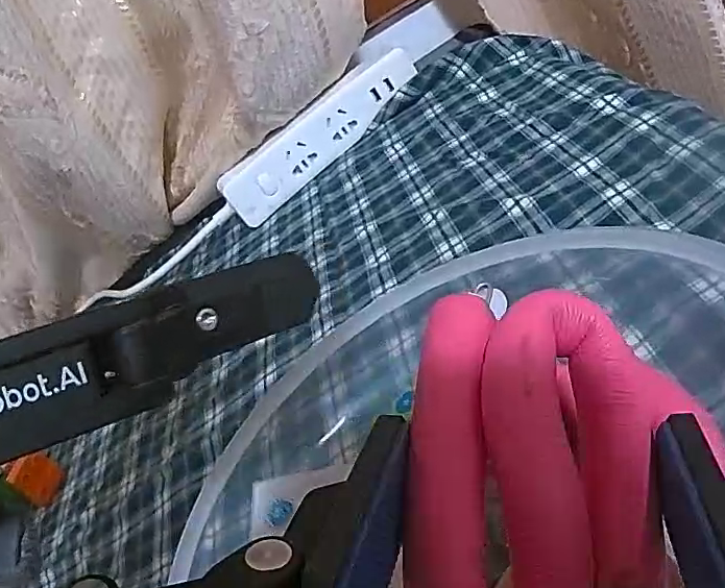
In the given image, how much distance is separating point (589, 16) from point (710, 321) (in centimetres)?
43.1

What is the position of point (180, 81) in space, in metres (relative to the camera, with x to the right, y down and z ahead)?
(-0.176, -0.188, 0.558)

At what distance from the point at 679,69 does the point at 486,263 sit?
0.380m

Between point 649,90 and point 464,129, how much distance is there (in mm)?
131

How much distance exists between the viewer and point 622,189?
10.28 inches

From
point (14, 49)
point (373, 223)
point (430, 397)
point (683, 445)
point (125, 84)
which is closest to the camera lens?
point (683, 445)

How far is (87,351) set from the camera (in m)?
0.107

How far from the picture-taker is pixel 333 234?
0.412 meters

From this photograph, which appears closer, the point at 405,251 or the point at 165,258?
the point at 405,251

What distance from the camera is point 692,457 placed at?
9.1 cm

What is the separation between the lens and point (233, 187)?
0.495 meters

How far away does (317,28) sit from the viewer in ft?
1.499

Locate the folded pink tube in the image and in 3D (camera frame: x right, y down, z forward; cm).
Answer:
[527,490], at (2.7, 3.4, 10.3)

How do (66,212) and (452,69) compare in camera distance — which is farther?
(66,212)

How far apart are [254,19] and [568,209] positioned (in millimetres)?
279

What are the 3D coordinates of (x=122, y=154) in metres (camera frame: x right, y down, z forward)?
(-0.215, -0.115, 0.529)

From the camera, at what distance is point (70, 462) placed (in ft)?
1.412

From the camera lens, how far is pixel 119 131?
0.522 metres
